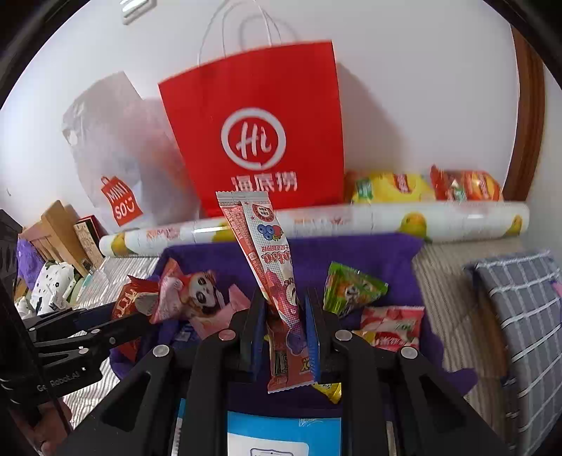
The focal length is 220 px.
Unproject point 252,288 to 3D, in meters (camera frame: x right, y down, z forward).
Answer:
(-0.042, 0.063, 0.268)

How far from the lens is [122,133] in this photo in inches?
8.94

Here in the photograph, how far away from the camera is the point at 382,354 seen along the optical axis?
69 mm

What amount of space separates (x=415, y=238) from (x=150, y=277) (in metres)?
0.347

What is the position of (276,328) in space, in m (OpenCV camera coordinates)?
(-0.004, 0.047, 0.105)

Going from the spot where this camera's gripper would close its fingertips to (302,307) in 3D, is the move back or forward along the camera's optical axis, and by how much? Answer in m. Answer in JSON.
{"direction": "back", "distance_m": 0.018}

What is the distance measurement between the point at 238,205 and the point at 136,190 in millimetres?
283

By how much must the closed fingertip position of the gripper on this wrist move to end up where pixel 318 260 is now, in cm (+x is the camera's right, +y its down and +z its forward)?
(4.1, -0.8, 14.3)

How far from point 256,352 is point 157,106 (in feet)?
1.413

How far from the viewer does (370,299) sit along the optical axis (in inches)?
8.11

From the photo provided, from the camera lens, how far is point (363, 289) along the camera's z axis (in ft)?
0.670

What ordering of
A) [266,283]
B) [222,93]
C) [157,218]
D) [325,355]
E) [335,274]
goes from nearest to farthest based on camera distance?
[325,355] → [266,283] → [335,274] → [222,93] → [157,218]

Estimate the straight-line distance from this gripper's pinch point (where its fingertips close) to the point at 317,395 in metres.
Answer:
0.116

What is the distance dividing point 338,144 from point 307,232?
0.119 meters

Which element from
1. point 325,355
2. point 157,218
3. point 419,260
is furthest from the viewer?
point 157,218

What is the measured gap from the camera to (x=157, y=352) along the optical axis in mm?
63

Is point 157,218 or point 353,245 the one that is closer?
point 353,245

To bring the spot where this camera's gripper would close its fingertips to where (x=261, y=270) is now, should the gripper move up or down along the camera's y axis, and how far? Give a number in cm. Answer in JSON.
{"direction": "up", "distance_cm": 2.1}

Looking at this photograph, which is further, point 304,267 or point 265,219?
point 304,267

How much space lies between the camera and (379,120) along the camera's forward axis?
0.317 meters

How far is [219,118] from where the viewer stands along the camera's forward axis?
0.772 feet

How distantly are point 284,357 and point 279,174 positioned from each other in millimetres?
236

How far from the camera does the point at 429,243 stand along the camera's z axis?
0.281 metres

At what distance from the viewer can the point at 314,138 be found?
24.5cm

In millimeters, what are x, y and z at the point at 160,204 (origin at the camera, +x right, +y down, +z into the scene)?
(-210, -57, 317)

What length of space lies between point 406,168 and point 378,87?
0.170m

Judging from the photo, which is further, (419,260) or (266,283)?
(419,260)
